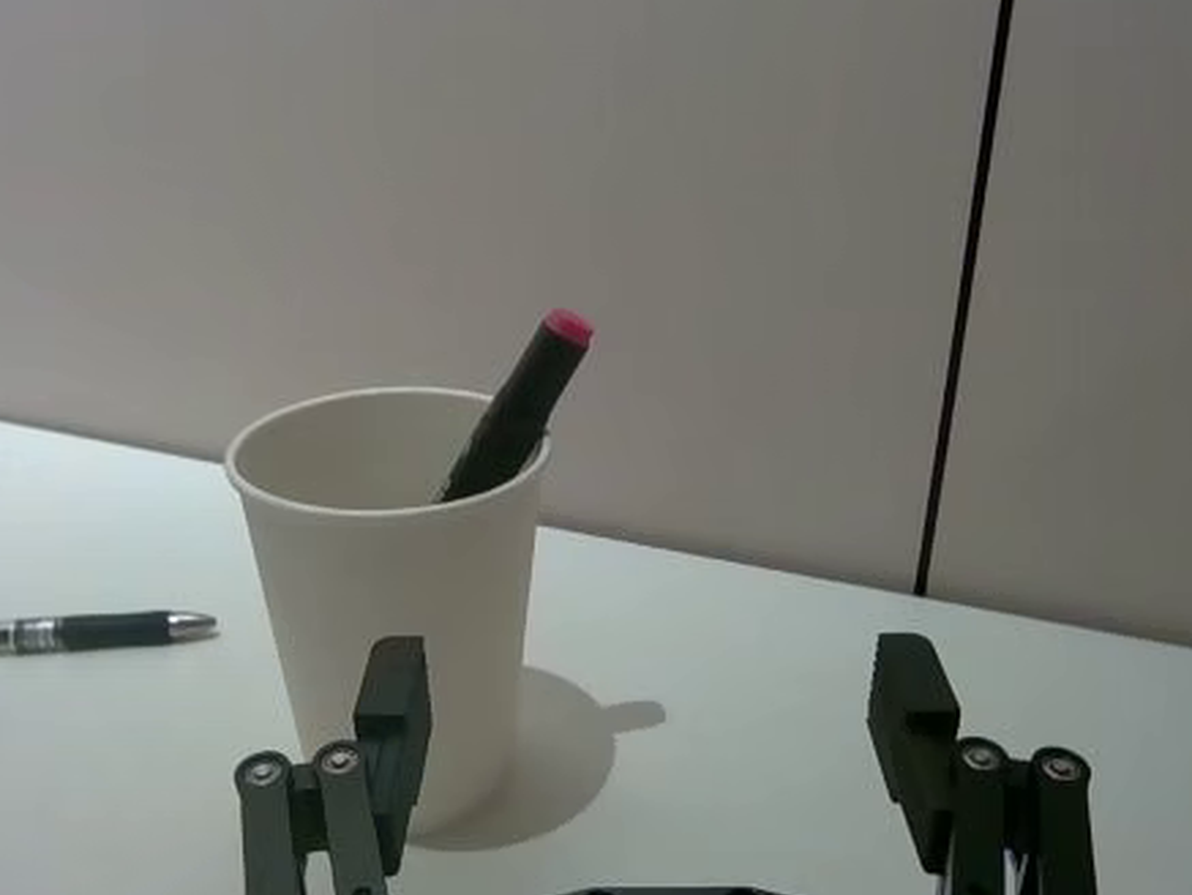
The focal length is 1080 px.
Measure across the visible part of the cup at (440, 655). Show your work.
True span ~ 12.8 cm
Edge pixels: (369, 390), (480, 804)
Span in pixels = sqrt((480 - 369)**2 + (804 - 390)**2) = 429 px
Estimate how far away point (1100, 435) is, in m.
0.396
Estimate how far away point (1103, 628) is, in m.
0.425
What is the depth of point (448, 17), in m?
0.422
